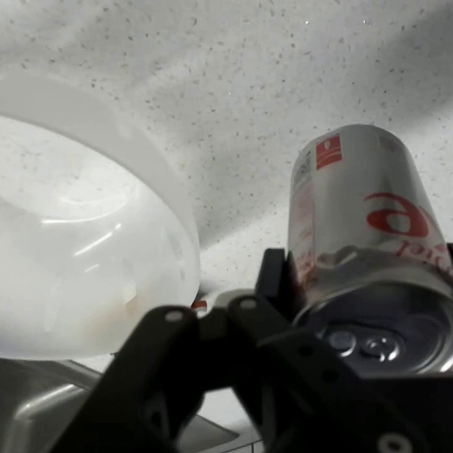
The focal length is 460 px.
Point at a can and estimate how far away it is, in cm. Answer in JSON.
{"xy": [377, 284], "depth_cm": 12.3}
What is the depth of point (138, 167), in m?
0.209
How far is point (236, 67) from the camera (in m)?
0.269
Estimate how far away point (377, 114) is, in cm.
30.0
